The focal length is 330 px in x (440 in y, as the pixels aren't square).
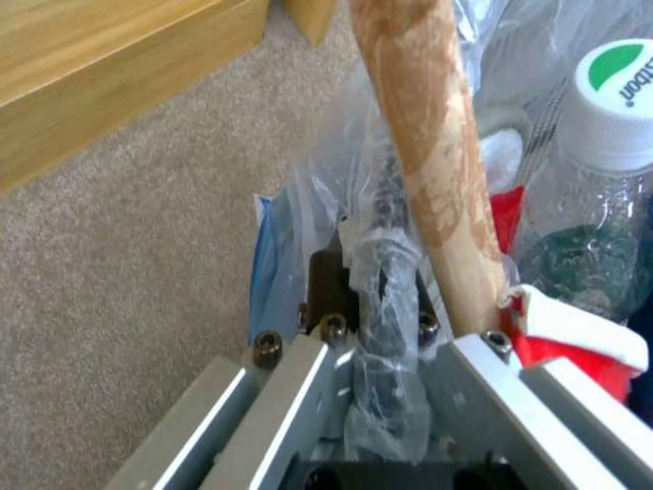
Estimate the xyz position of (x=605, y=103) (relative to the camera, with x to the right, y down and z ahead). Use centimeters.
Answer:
(10.1, -3.9, 11.7)

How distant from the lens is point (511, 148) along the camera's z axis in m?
0.175

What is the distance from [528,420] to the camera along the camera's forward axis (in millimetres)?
65

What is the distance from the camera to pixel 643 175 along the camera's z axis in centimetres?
12.3

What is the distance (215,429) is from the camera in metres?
0.072

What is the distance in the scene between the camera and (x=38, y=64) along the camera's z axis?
0.302 metres

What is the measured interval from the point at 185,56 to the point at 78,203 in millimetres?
181

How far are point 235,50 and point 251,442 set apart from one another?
1.614 feet

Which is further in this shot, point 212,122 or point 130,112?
point 212,122

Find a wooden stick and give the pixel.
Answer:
[428, 157]

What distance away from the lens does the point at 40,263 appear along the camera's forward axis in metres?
0.339

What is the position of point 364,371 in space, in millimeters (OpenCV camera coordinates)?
(11, 27, 96)

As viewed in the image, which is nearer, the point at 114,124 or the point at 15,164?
the point at 15,164

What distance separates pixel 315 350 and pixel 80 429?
34.5 cm

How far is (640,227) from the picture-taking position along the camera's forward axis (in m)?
0.132

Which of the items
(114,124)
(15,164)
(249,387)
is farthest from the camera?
(114,124)

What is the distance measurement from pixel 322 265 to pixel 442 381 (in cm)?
4.8

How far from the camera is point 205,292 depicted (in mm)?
391
